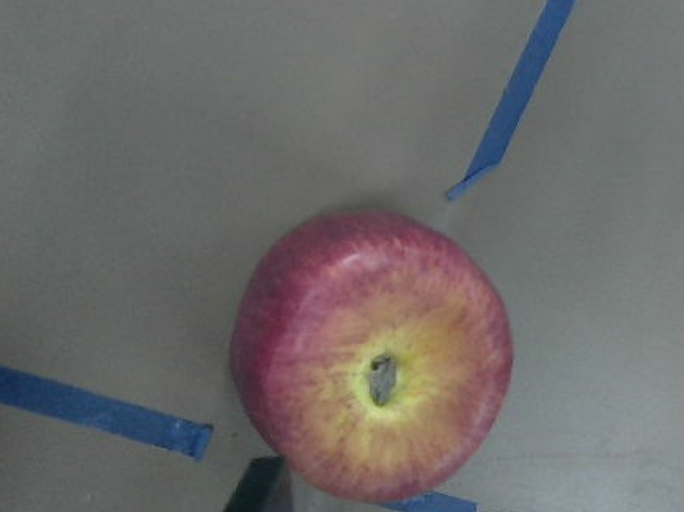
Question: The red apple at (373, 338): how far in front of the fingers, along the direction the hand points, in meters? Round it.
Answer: The red apple at (373, 338) is 0.05 m ahead.

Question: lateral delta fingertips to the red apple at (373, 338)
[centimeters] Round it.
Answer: Roughly 4 cm left for the red apple at (373, 338).

